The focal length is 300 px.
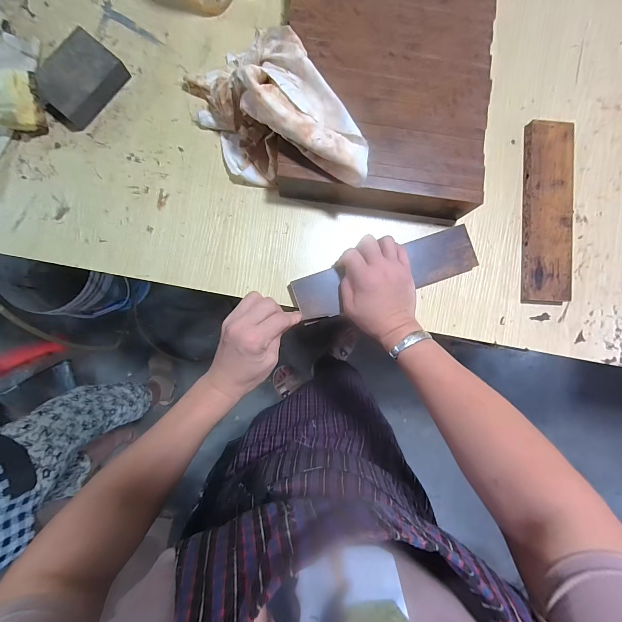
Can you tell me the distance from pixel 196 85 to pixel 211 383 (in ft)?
1.242

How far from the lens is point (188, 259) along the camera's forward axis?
0.401m

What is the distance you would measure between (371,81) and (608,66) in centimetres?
39.9

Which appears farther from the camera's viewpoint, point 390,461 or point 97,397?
point 97,397

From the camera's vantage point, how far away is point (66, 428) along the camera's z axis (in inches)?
28.61

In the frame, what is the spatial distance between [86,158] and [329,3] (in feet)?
1.184

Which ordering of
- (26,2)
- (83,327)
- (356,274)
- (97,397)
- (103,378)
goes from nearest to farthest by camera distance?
(356,274) < (26,2) < (97,397) < (83,327) < (103,378)

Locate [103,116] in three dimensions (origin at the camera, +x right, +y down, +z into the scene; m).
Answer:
(-0.278, -0.260, 0.404)

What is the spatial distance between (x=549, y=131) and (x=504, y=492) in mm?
472

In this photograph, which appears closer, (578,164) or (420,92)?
(420,92)

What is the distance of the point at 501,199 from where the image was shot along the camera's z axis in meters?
0.430

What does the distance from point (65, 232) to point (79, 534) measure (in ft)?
1.130

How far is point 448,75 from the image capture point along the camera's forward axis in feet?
1.204

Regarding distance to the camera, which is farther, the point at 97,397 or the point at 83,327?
the point at 83,327

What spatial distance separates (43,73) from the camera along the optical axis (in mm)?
366

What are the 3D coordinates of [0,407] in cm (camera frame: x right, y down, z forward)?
(-126.4, 39.1, 123.0)

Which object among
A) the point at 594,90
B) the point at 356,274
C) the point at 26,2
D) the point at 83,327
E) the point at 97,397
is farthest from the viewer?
the point at 83,327

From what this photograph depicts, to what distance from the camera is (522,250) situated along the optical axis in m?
0.424

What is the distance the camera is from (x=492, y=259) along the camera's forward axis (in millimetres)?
425

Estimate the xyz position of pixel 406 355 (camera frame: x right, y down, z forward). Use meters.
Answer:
(0.108, 0.050, 0.343)

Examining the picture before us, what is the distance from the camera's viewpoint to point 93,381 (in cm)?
127.0

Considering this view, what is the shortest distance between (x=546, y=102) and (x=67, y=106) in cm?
65.0

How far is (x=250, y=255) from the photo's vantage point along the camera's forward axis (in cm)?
40.9
